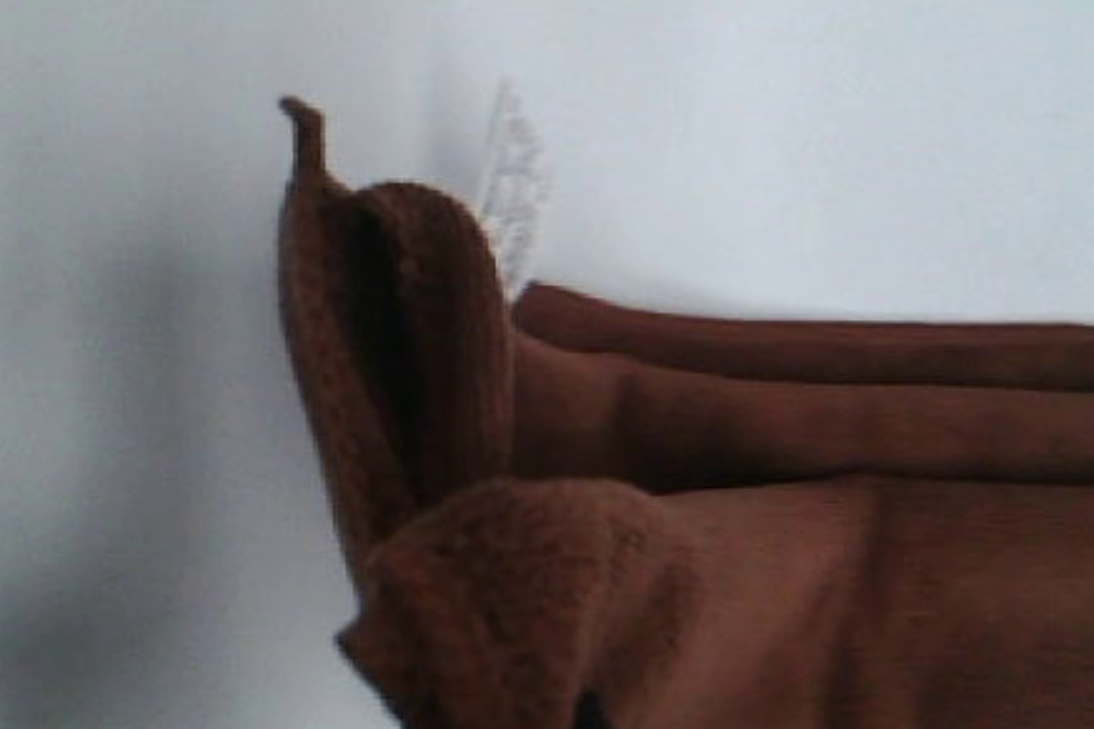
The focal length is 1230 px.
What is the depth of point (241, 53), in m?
0.22
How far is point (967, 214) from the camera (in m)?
0.28
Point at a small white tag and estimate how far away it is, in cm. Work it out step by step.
Position in the image: (516, 164)
Edge pixels: (481, 183), (547, 197)
Apparent size = √((547 - 481)² + (197 - 183)²) = 67 px
True size ≈ 1.4 cm
Depth = focal length × true size / apparent size = 1230 × 1.4 / 67 = 25.7 cm
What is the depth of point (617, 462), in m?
0.24
